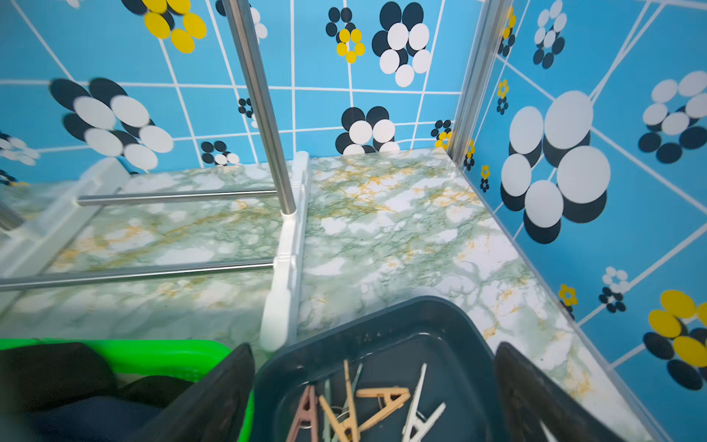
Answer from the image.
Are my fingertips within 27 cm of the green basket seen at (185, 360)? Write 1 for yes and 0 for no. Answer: 1
